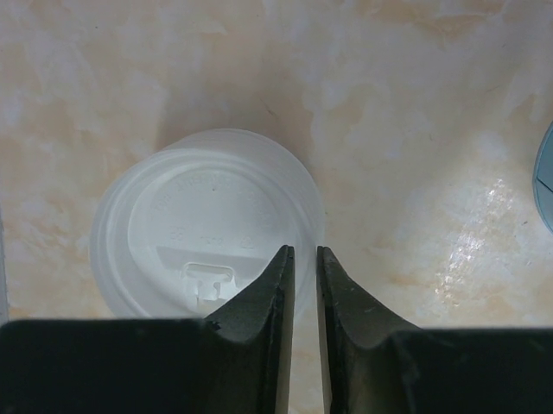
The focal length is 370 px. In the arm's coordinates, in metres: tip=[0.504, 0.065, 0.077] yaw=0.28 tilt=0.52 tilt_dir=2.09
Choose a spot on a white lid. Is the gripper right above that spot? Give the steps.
White lid: at (198, 217)
Spot straight below the gripper: (308, 242)
Gap right in the image ≈ -0.047 m
Gap up in the image ≈ 0.010 m
Image right, in the arm's axes = (cos(yaw), sin(yaw)) = (cos(0.28), sin(0.28)) = (0.961, 0.276)
Image up, in the arm's axes = (-sin(yaw), cos(yaw)) = (-0.276, 0.961)
Move = gap right × image right + gap up × image up = -0.047 × (0.961, 0.276) + 0.010 × (-0.276, 0.961) = (-0.048, -0.003) m
Target = tip + move = (0.504, 0.065) + (-0.048, -0.003) = (0.456, 0.062) m
Length of the move = √((-0.048)² + (-0.003)²) = 0.048 m
Lined up (within 0.02 m)? 0.048 ≥ 0.02, so no
